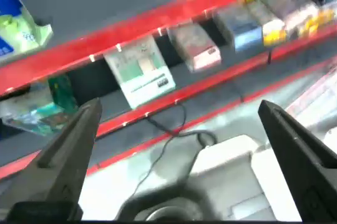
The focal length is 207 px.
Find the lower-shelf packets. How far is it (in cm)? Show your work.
Position in the image: (142, 71)
Opposite edges: (118, 82), (163, 59)
Size in pixels = √((163 - 118)² + (82 - 59)²) = 51 px
True size ≈ 16.9 cm
Depth = focal length · true size / size in pixels = 207 · 16.9 / 51 = 68.6 cm
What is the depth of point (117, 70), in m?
0.654
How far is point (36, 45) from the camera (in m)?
0.321
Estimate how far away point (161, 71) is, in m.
0.695
